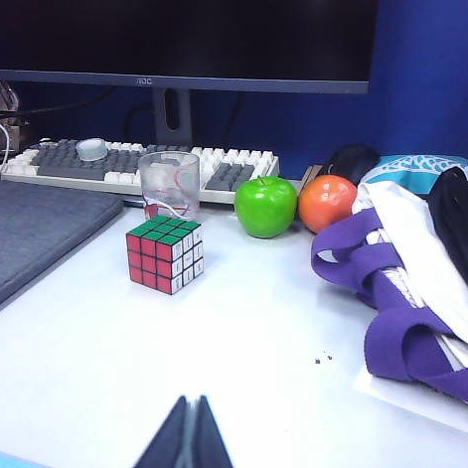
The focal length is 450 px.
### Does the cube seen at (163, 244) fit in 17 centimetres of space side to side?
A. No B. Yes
B

